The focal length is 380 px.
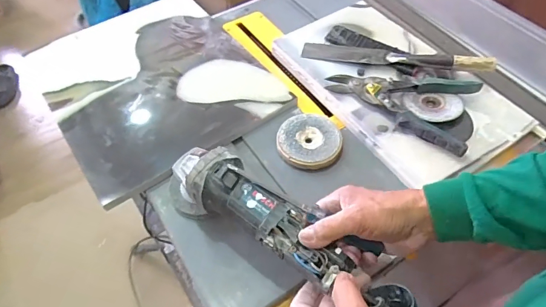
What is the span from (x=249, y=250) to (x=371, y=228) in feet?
0.617

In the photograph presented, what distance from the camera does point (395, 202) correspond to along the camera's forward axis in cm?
40.2

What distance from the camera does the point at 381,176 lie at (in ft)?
1.893

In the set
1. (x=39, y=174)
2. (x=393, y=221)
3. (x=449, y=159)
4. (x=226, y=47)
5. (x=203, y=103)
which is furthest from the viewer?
(x=39, y=174)

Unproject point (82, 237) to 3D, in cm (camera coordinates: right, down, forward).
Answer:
(-72.2, 31.8, 143.9)

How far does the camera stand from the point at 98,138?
601mm

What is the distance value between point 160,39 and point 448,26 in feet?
1.914

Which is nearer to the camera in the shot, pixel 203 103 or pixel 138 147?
pixel 138 147

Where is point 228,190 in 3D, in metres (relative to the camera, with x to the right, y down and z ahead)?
(-0.053, 0.045, 0.455)

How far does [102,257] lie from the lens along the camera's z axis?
140.2 cm

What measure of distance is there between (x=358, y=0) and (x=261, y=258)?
60.5 cm

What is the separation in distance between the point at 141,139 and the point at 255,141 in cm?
18.2

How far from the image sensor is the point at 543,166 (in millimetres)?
356

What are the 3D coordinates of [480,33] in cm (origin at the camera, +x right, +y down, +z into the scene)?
(39.8, -23.0, 72.6)

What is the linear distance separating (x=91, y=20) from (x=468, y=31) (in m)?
1.222

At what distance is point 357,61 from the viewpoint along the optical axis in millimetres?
677

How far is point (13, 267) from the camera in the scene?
1442 millimetres

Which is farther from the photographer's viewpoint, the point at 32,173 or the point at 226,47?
the point at 32,173

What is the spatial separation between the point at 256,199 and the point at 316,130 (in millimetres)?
208

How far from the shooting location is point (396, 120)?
589 mm

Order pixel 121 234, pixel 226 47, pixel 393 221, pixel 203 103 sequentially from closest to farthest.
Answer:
1. pixel 393 221
2. pixel 203 103
3. pixel 226 47
4. pixel 121 234

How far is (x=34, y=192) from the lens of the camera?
161.6cm

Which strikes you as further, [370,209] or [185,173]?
[185,173]
